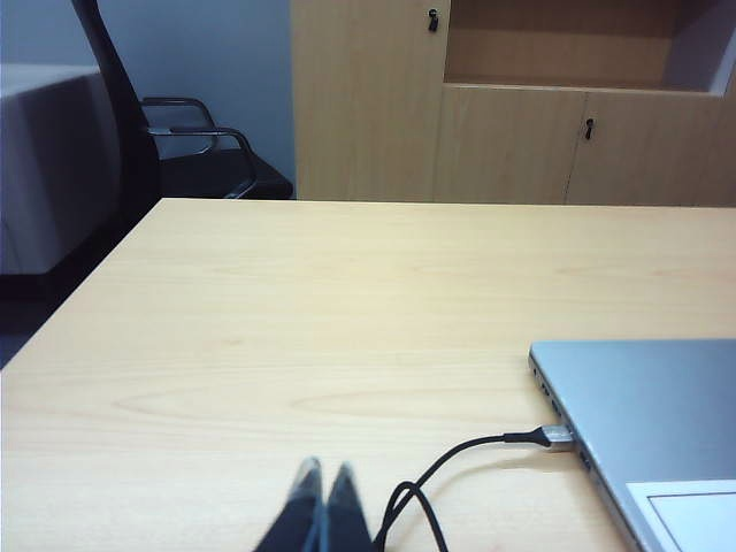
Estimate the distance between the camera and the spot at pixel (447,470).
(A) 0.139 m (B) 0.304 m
(B) 0.304 m
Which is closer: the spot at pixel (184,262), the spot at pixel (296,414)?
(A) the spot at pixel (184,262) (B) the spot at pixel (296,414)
(B) the spot at pixel (296,414)
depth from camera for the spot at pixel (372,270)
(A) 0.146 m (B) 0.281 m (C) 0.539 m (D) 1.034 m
(C) 0.539 m
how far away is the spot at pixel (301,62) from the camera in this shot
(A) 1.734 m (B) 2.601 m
(A) 1.734 m
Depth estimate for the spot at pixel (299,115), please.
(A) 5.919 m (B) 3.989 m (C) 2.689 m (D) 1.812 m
(D) 1.812 m
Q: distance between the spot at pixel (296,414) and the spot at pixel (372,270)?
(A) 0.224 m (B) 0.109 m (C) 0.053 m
(A) 0.224 m
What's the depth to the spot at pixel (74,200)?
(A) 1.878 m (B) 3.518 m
(A) 1.878 m
